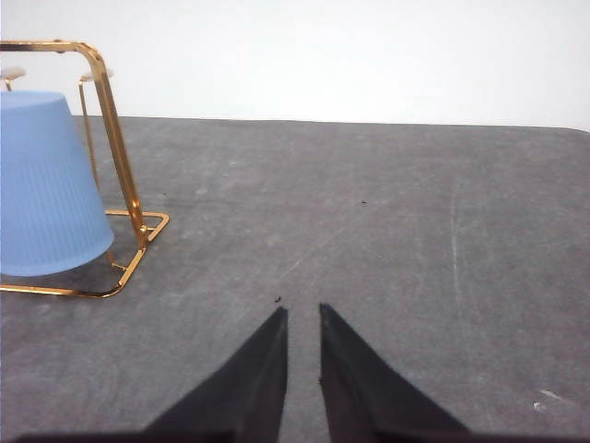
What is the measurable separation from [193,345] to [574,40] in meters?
0.691

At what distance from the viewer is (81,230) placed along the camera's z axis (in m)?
0.289

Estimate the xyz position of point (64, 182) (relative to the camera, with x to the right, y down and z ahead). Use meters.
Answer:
(-0.156, -0.025, 0.274)

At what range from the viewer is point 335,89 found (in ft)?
2.249

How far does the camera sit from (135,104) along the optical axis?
0.718 m

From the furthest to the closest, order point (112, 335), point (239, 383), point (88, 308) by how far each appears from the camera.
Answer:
point (88, 308), point (112, 335), point (239, 383)

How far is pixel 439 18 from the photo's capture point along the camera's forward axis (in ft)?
2.049

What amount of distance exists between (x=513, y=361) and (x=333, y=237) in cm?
18.0

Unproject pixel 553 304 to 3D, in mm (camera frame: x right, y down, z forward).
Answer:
(190, 63, 318)

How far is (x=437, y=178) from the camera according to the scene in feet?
1.680

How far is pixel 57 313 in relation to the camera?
0.307m

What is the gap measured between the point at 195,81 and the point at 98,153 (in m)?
0.207

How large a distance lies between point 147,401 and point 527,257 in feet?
1.061

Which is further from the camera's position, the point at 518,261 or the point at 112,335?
the point at 518,261

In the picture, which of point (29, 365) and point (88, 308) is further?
point (88, 308)

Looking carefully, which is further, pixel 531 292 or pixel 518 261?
pixel 518 261

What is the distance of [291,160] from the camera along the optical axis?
0.564 meters

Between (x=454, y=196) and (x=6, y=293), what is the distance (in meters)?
0.436

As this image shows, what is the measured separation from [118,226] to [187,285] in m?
0.128

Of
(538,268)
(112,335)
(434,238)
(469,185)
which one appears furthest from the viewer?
(469,185)

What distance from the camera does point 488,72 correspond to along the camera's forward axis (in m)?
0.658

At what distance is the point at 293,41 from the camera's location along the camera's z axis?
2.140ft

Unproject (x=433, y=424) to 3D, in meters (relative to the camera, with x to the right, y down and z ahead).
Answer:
(0.021, 0.033, 0.069)
